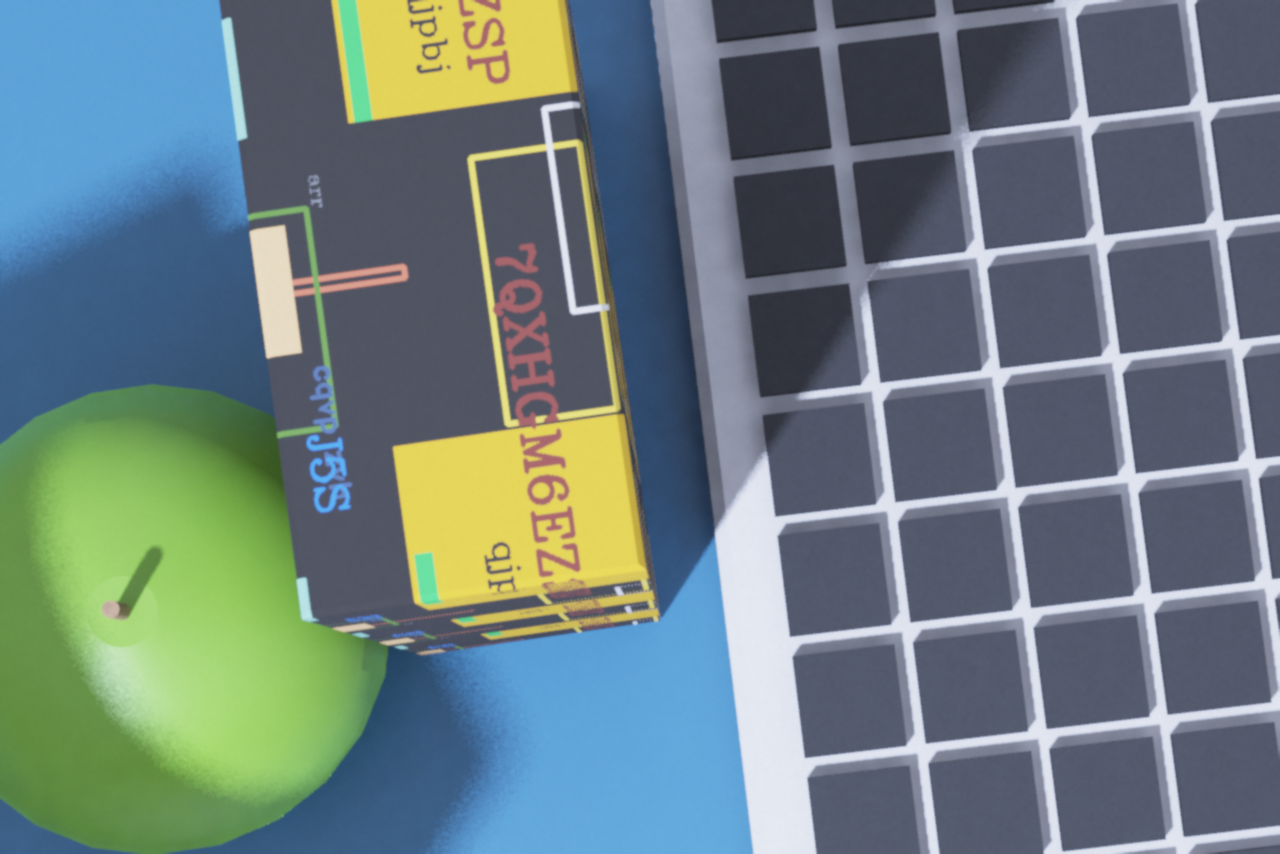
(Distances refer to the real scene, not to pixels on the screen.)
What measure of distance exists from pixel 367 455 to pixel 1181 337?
197 mm

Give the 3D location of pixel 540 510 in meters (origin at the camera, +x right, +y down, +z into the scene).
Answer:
(-0.011, 0.009, 0.392)

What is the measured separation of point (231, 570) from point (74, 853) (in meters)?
0.082

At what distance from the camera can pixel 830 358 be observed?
553 millimetres

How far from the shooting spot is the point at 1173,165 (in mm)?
555

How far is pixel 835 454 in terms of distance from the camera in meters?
0.551

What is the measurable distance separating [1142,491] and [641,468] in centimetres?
8.0

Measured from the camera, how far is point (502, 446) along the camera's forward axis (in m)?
0.393

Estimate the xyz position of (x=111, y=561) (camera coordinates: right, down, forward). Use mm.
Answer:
(-76, 19, 504)

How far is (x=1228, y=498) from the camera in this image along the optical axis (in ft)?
1.804

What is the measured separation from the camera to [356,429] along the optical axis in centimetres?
39.3

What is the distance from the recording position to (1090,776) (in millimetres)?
546

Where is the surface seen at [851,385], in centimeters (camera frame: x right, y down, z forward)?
(3.3, -0.7, 55.3)

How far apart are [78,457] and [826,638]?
0.121m

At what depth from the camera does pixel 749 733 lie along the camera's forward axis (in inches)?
21.71

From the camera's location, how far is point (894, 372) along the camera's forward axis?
55.2 centimetres

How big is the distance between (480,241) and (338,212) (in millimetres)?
16

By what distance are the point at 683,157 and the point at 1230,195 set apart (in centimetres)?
8.6
